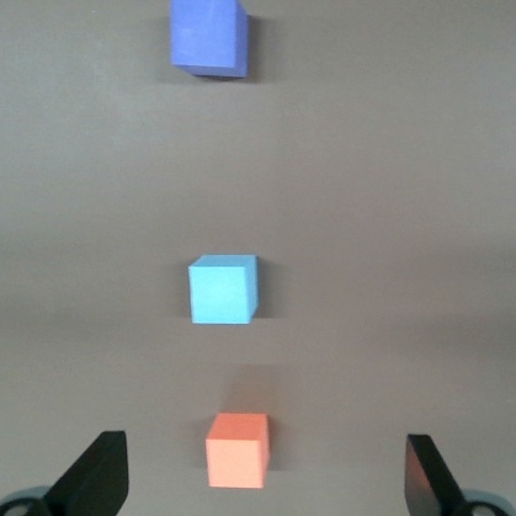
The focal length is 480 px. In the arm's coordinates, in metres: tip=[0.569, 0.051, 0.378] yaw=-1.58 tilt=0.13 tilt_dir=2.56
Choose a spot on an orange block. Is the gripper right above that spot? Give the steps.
Orange block: at (238, 448)
Spot straight below the gripper: (312, 250)
Offset right in the image ≈ -0.083 m
Offset up in the image ≈ -0.218 m
Image right, in the arm's axes = (cos(yaw), sin(yaw)) = (cos(-1.58), sin(-1.58)) = (-0.009, -1.000)
Image up, in the arm's axes = (-sin(yaw), cos(yaw)) = (1.000, -0.009)
Move = offset right × image right + offset up × image up = -0.083 × (-0.009, -1.000) + (-0.218) × (1.000, -0.009) = (-0.217, 0.085) m
Target = tip + move = (0.569, 0.051) + (-0.217, 0.085) = (0.352, 0.136) m
Distance to move = √((-0.217)² + 0.085²) = 0.233 m
Lined up (within 0.02 m)? 0.233 ≥ 0.02, so no
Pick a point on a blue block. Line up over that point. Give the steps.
Blue block: at (223, 290)
Spot straight below the gripper: (312, 250)
Offset right in the image ≈ -0.088 m
Offset up in the image ≈ -0.030 m
Image right, in the arm's axes = (cos(yaw), sin(yaw)) = (cos(-1.58), sin(-1.58)) = (-0.009, -1.000)
Image up, in the arm's axes = (-sin(yaw), cos(yaw)) = (1.000, -0.009)
Move = offset right × image right + offset up × image up = -0.088 × (-0.009, -1.000) + (-0.030) × (1.000, -0.009) = (-0.029, 0.088) m
Target = tip + move = (0.569, 0.051) + (-0.029, 0.088) = (0.540, 0.139) m
Distance to move = √((-0.029)² + 0.088²) = 0.093 m
Lined up already (within 0.02 m)? 0.093 ≥ 0.02, so no
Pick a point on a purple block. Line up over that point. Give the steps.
Purple block: at (208, 32)
Spot straight below the gripper: (312, 250)
Offset right in the image ≈ -0.089 m
Offset up in the image ≈ 0.211 m
Image right, in the arm's axes = (cos(yaw), sin(yaw)) = (cos(-1.58), sin(-1.58)) = (-0.009, -1.000)
Image up, in the arm's axes = (-sin(yaw), cos(yaw)) = (1.000, -0.009)
Move = offset right × image right + offset up × image up = -0.089 × (-0.009, -1.000) + 0.211 × (1.000, -0.009) = (0.212, 0.087) m
Target = tip + move = (0.569, 0.051) + (0.212, 0.087) = (0.781, 0.138) m
Distance to move = √(0.212² + 0.087²) = 0.229 m
Lined up already (within 0.02 m)? 0.229 ≥ 0.02, so no
